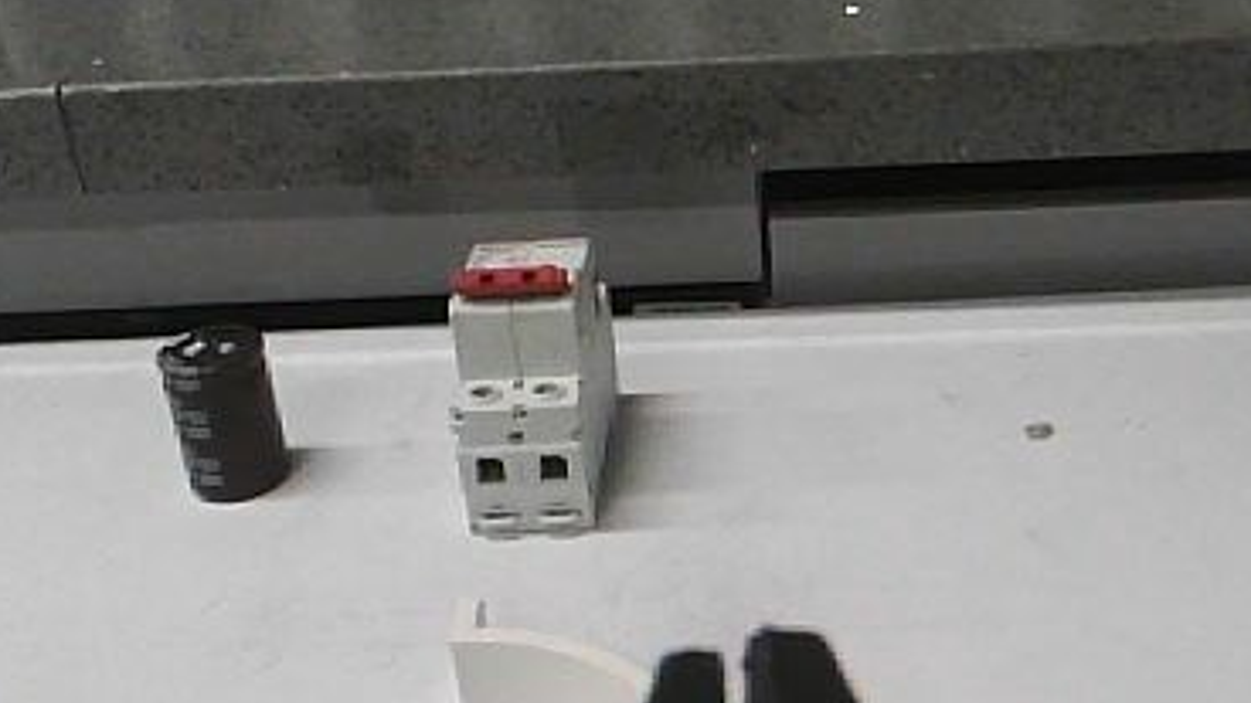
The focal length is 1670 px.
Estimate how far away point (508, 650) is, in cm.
40.2
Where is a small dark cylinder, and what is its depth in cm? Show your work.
Pixel: (219, 388)
Opposite edges: (204, 328), (249, 498)
Size in pixels = sqrt((249 - 204)**2 + (498 - 328)**2) = 176 px
Real size ~ 5.3 cm
Depth = focal length * real size / size in pixels = 1670 * 5.3 / 176 = 50.3 cm
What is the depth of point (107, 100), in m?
0.55
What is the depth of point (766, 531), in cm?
47.0
